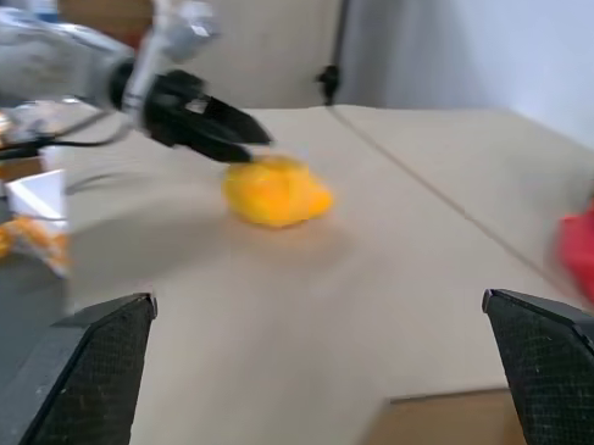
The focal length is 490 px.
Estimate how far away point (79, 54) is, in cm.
37.7
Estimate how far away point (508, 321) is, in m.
0.095
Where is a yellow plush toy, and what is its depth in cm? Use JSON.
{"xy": [275, 192], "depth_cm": 43.4}
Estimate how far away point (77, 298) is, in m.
0.350
